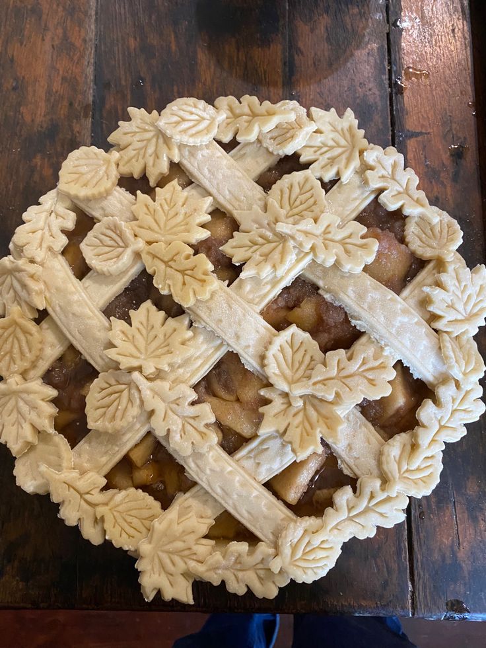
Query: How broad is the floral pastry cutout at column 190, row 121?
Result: approximately 3.7 centimeters
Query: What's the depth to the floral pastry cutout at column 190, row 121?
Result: approximately 45.7 centimeters
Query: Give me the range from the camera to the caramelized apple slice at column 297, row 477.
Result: approximately 43.0 centimeters
